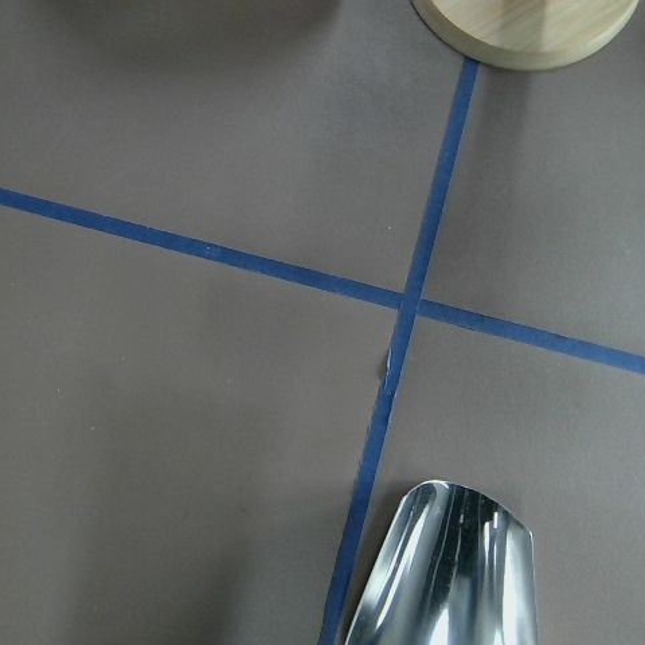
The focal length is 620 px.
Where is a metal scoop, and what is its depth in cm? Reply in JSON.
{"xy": [450, 581], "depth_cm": 32.5}
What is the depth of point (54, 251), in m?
0.373
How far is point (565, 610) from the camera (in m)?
0.342
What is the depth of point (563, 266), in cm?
36.7
